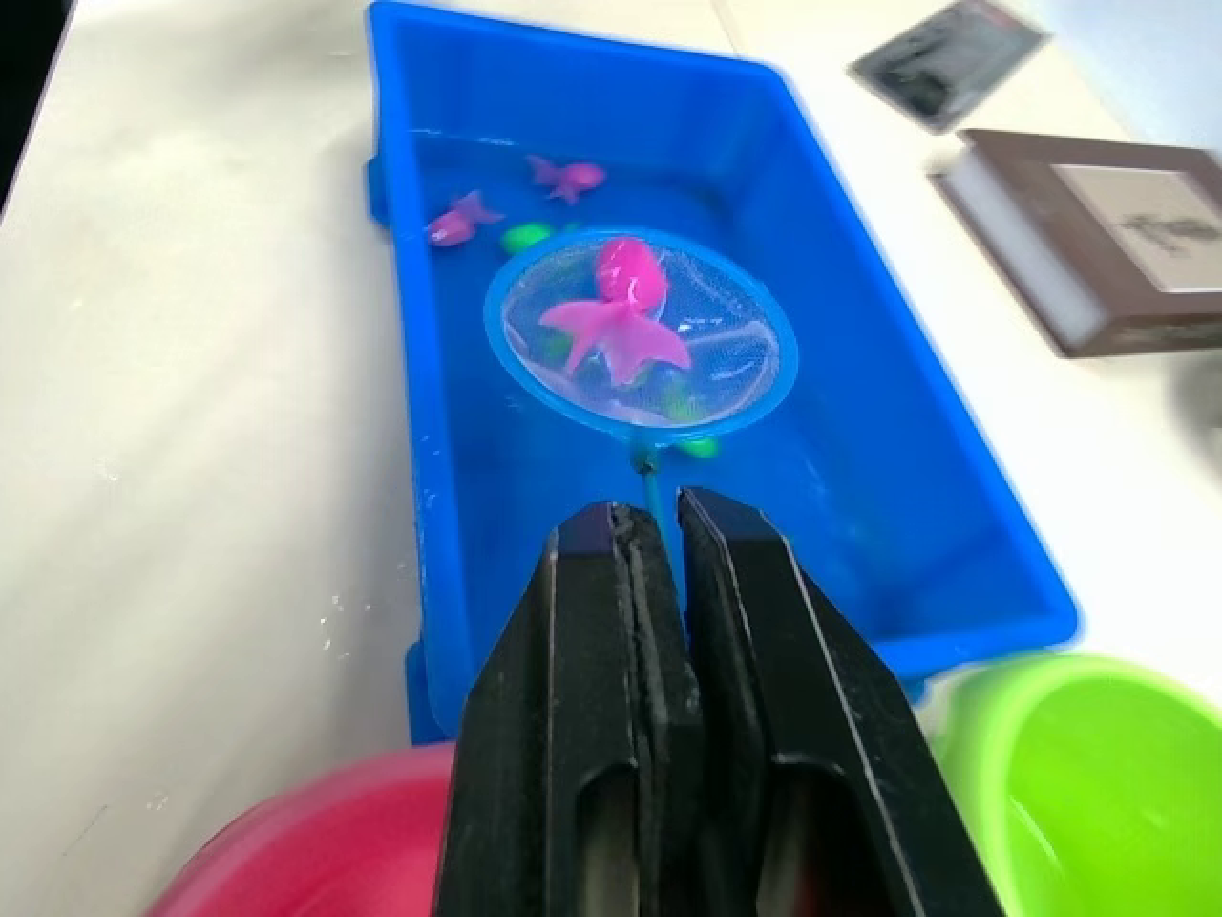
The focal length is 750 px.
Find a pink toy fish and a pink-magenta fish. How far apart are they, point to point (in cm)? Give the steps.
Pink toy fish: pixel (583, 176), depth ≈ 36.2 cm
Pink-magenta fish: pixel (613, 323), depth ≈ 19.0 cm
Offset in the image plane ≈ 10.2 cm
Depth offset = 36.2 - 19.0 = 17.2 cm
Straight-line distance = √(offset in the image plane² + depth offset²) = √(10.2² + 17.2²) = 20.0 cm
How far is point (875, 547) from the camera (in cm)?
29.7
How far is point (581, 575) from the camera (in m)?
0.07
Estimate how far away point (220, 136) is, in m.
0.35
